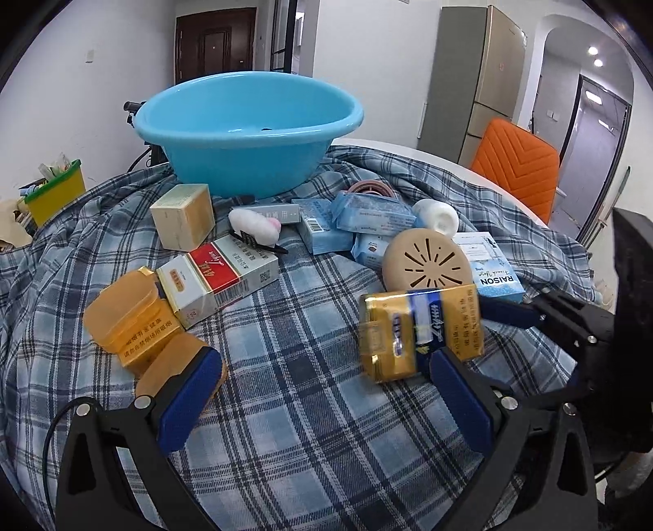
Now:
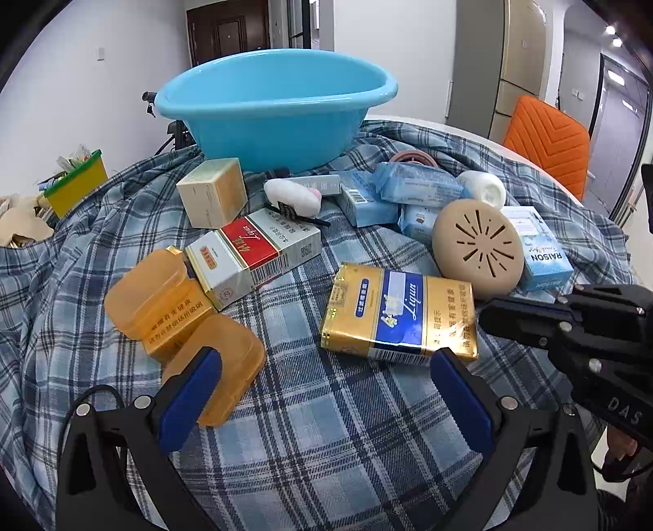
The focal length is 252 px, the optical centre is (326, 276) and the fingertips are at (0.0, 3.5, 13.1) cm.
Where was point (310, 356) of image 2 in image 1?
[266, 372]
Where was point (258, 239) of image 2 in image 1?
[222, 264]
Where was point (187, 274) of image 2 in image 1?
[158, 295]
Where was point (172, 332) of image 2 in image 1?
[144, 347]
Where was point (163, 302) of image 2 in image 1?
[136, 320]
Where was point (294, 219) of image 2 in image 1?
[255, 247]
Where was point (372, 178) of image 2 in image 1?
[331, 207]
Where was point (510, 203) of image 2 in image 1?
[465, 228]
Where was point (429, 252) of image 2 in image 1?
[379, 278]
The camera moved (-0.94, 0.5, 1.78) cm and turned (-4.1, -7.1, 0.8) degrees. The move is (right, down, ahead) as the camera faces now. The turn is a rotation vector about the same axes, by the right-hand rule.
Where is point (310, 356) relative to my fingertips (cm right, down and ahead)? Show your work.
In image 1: (266, 372)
Lens distortion: too large to triangulate
Depth ≈ 13.7 cm
Right of the camera ≈ -0.9 cm
Down from the camera ≈ 4.5 cm
Offset = (right, down, depth) − fingertips = (-0.9, 4.5, 13.7) − (0.0, 3.5, 13.1) = (-0.9, 1.0, 0.6) cm
Would closing now pinch that exact spot? maybe
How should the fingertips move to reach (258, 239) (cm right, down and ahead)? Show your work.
In image 1: (222, 264)
Lens distortion: small
Corrected for the turn = (222, 264) rotated by (4.1, 7.1, -0.8) degrees = (256, 248)
Parallax in y = 248 − 239 = 9 px, too small to triangulate
Depth ≈ 16.7 cm
Right of the camera ≈ -4.6 cm
Down from the camera ≈ -2.6 cm
Offset = (right, down, depth) − fingertips = (-4.6, -2.6, 16.7) − (0.0, 3.5, 13.1) = (-4.6, -6.1, 3.6) cm
Would closing now pinch that exact spot? no
